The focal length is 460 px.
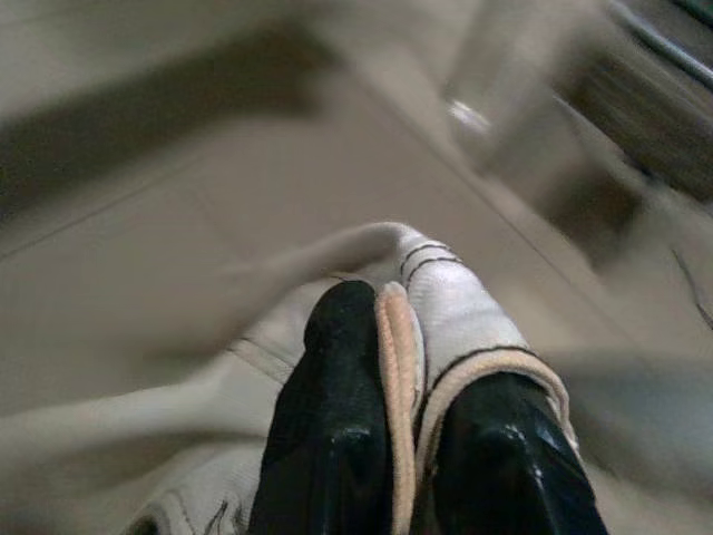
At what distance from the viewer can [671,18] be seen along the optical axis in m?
0.844

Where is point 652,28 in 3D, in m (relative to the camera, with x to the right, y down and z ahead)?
(0.508, -0.422, 0.779)

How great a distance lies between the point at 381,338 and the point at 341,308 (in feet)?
0.035

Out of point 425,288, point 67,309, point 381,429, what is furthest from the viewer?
point 67,309

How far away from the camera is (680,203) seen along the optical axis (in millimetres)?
904

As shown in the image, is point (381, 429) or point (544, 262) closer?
point (381, 429)

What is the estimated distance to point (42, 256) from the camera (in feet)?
2.631

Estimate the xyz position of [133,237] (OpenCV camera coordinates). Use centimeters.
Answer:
(-42.1, -6.0, 83.1)

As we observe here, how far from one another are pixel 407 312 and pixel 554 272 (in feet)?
3.367

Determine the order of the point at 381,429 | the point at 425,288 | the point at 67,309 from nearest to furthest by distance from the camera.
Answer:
the point at 381,429 → the point at 425,288 → the point at 67,309

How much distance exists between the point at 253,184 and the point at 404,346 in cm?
89.7

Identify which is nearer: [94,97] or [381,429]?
[381,429]

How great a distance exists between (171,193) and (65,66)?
1.241 ft

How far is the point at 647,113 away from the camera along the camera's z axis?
31.63 inches

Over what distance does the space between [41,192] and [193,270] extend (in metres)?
0.324

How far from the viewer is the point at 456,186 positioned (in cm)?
105.4

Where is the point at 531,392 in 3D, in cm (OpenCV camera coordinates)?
(2.4, 1.7, 6.3)

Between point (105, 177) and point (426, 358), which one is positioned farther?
point (105, 177)

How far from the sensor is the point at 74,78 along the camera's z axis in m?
0.927

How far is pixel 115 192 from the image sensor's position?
854 millimetres

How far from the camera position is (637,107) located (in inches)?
31.75

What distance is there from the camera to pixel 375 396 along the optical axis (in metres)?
0.061

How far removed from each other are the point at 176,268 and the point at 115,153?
0.277 metres
